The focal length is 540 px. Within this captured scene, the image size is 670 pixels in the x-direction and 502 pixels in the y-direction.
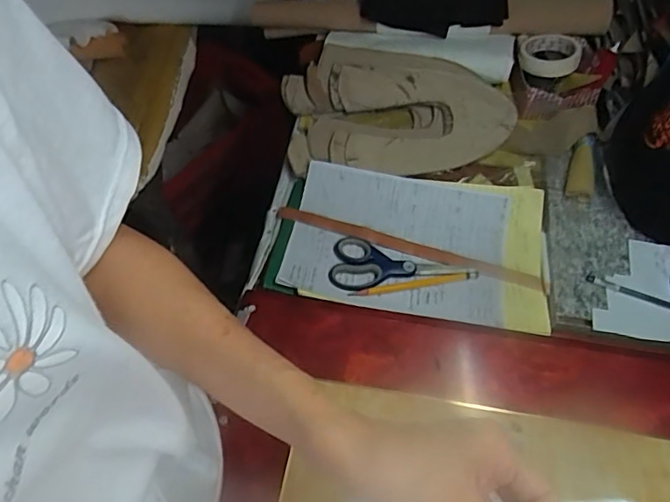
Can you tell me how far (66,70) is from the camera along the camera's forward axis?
11.67 inches

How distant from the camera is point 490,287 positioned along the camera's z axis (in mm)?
719

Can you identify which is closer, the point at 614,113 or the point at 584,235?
the point at 584,235

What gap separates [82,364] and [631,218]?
2.473 ft

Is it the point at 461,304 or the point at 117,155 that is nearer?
the point at 117,155

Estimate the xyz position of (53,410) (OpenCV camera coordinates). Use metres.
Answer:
(-0.120, 0.068, 0.235)

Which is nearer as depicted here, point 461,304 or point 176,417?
point 176,417

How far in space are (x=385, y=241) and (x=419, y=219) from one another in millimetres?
61

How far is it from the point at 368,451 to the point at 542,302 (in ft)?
1.669

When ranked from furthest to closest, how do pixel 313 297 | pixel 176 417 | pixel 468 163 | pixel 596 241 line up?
pixel 468 163 > pixel 596 241 > pixel 313 297 > pixel 176 417

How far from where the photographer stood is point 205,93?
5.340ft

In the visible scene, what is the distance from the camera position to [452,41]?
90.5 cm

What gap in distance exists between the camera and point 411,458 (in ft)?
0.855

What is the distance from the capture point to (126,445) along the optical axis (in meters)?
0.300

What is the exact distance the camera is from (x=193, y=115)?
1.622 m

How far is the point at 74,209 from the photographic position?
30.1cm

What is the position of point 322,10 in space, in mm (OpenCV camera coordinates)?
(-21, -418, 923)

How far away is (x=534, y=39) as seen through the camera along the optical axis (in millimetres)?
931

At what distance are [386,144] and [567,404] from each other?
0.440 m

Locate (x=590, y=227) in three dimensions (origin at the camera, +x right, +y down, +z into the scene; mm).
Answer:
(369, -34, 759)

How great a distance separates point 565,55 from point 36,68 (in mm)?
886

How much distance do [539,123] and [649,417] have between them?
1.620 feet

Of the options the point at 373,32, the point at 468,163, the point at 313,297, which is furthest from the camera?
the point at 373,32
